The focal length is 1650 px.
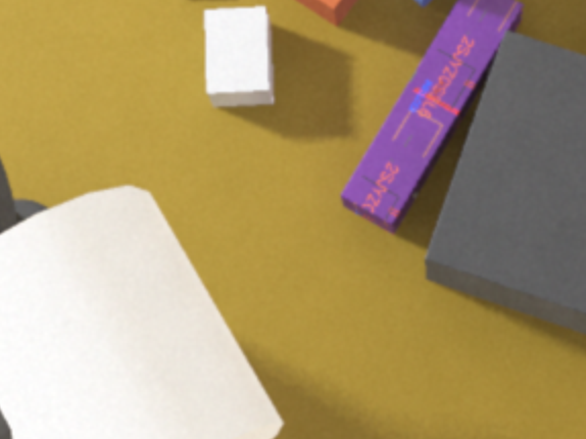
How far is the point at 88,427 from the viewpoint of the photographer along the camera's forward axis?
646 mm

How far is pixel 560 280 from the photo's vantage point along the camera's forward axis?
3.711 feet

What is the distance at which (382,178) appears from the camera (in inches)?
47.37

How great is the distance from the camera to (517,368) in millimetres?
1205
